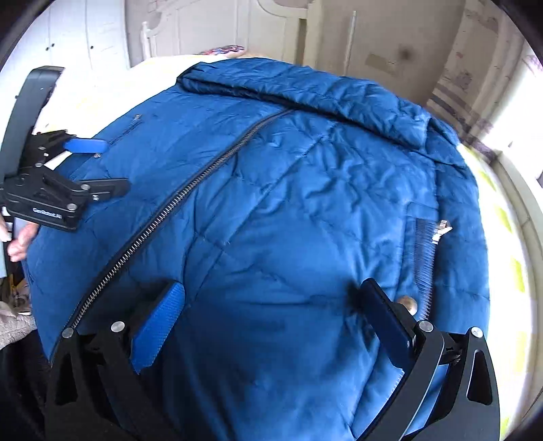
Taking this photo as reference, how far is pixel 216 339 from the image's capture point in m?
0.09

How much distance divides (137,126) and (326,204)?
265mm

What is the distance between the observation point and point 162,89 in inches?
14.26

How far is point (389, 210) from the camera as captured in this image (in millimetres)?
145

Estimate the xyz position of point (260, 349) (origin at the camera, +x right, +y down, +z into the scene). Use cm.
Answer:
(-0.5, 5.7, 8.3)

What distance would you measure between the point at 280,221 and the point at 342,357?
86mm

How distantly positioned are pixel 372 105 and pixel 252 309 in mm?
245

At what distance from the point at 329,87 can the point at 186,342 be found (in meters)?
0.30

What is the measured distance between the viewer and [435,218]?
0.464ft

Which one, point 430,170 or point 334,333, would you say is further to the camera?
point 430,170

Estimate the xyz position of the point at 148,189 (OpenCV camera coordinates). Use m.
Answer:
(-0.101, -0.028, 0.147)

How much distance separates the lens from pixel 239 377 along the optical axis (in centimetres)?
7.4

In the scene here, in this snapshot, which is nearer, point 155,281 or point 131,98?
point 155,281

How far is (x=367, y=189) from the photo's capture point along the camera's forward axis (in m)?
0.15

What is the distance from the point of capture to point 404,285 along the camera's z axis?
0.11m

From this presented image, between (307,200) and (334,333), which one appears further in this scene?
(307,200)

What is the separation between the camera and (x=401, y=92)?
0.77m

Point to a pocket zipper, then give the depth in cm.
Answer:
(424,265), 11.6 cm
